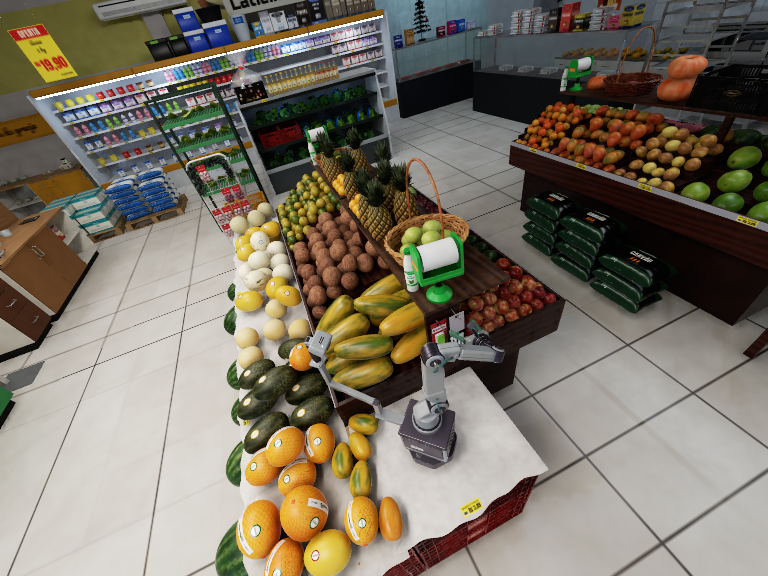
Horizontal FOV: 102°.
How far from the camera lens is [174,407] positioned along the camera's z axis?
268.2cm

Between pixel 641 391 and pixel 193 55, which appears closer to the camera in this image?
pixel 641 391

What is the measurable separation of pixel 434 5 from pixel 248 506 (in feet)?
42.585

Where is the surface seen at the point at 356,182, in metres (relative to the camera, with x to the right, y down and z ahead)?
(-0.150, -0.575, 1.689)

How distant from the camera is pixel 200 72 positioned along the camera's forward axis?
6.563 m

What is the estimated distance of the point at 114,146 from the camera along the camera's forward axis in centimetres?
667.8

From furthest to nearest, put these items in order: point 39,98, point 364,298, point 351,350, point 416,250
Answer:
point 39,98
point 364,298
point 351,350
point 416,250

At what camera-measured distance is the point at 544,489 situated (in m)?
1.801

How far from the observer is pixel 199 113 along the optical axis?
14.352 ft

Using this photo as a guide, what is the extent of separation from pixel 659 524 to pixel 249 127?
21.508 ft

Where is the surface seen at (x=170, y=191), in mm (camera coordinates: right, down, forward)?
(-4060, -1835, 5896)

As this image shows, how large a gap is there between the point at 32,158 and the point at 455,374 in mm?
10119

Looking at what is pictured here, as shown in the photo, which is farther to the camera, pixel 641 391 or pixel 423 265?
pixel 641 391

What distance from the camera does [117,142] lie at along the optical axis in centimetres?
670.1

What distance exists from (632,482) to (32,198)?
1107.5 cm

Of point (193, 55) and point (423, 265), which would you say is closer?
point (423, 265)

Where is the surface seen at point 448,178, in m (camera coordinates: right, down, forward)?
(1.061, -1.801, 5.100)

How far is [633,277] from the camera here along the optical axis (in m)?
2.390

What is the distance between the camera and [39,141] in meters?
6.679

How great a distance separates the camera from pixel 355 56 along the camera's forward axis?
742.6 cm

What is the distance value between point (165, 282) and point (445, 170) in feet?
15.200

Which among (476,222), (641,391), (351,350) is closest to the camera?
(351,350)

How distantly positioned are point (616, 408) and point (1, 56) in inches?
427.17
